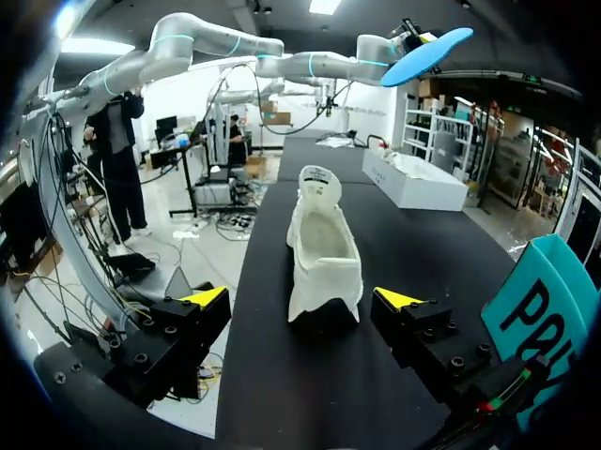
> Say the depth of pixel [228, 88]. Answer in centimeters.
153.1 cm
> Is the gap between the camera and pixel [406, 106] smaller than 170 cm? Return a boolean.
False
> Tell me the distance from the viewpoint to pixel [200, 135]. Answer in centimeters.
196.6 cm
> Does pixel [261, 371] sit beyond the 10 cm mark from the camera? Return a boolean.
True
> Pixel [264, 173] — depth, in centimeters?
293.8 cm
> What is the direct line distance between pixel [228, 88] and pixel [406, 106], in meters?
4.539 m
